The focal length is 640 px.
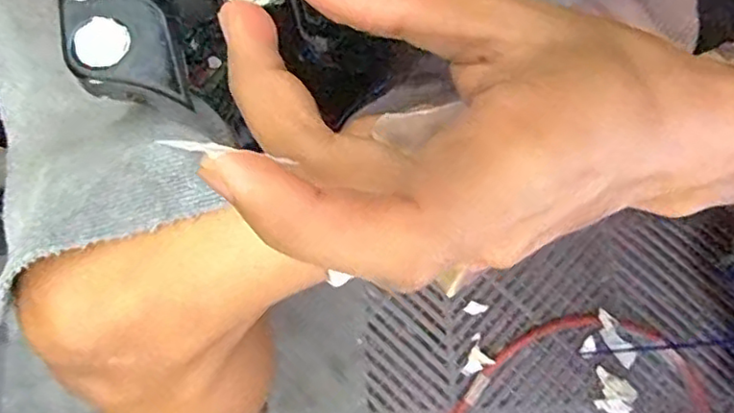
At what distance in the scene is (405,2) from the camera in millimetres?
165

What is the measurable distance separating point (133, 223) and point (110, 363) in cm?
6.5

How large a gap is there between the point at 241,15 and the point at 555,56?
0.08m

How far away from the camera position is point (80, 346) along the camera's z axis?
0.857 feet

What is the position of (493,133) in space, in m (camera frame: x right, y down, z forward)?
(0.026, -0.016, 0.136)

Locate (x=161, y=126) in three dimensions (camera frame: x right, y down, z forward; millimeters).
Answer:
(-88, -35, 273)

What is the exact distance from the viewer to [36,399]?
70.1 cm

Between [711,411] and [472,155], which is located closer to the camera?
[472,155]

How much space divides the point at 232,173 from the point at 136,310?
160 millimetres

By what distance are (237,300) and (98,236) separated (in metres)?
0.07

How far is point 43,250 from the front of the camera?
246 millimetres

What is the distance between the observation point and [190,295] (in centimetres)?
26.9

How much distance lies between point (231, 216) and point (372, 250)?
0.16 m

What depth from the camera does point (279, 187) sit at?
4.84 inches

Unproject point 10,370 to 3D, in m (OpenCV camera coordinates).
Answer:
(-0.396, 0.181, 0.706)

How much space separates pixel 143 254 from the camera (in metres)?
0.26

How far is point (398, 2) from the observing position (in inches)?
6.51

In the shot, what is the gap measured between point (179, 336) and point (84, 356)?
39mm

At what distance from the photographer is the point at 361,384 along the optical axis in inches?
28.17
